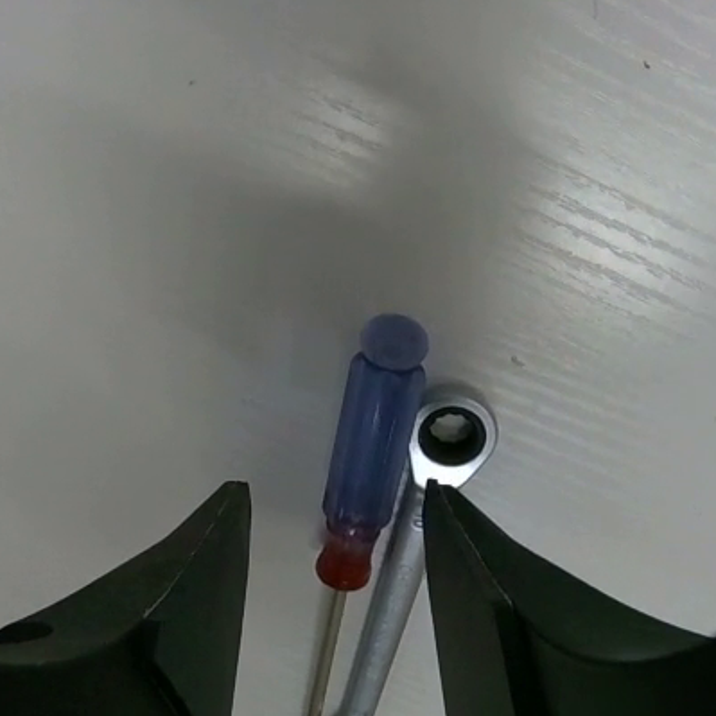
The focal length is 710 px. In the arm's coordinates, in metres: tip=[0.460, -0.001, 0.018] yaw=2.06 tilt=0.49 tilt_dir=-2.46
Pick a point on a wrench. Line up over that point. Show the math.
Wrench: at (453, 438)
Going straight down, the gripper lands at: (345, 453)
Offset right in the picture: about 0.026 m
Offset up in the picture: about 0.000 m
Picture right, in the arm's axes = (cos(yaw), sin(yaw)) = (cos(2.06), sin(2.06)) = (-0.470, 0.883)
Picture up, in the arm's axes = (-sin(yaw), cos(yaw)) = (-0.883, -0.470)
Move = offset right * picture right + offset up * picture up = 0.026 * (-0.470, 0.883) + 0.000 * (-0.883, -0.470) = (-0.012, 0.023) m
Goal = tip + move = (0.460, -0.001) + (-0.012, 0.023) = (0.448, 0.022) m
Length of the move = sqrt((-0.012)^2 + 0.023^2) = 0.026 m
Lined up already (within 0.02 m)? 0.026 >= 0.02, so no
